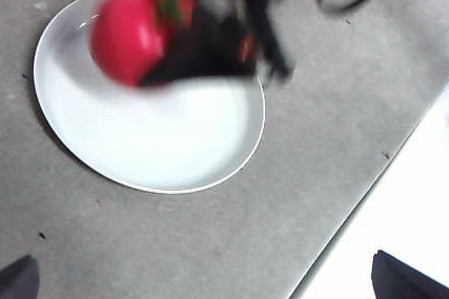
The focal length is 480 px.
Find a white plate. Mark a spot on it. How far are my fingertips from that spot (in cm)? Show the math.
Where the fingertips would meet: at (210, 265), depth ~ 12.3 cm
White plate: at (179, 137), depth ~ 38.0 cm
Forward = object depth - fingertip depth = 38.0 - 12.3 = 25.7 cm
Right of the fingertips ~ -2.3 cm
Down from the fingertips ~ -4.1 cm
Total distance = sqrt(forward**2 + right**2 + down**2) = sqrt(25.7**2 + (-2.3)**2 + (-4.1)**2) = 26.1 cm
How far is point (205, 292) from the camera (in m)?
0.337
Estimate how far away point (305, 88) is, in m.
0.460
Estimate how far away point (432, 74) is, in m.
0.543
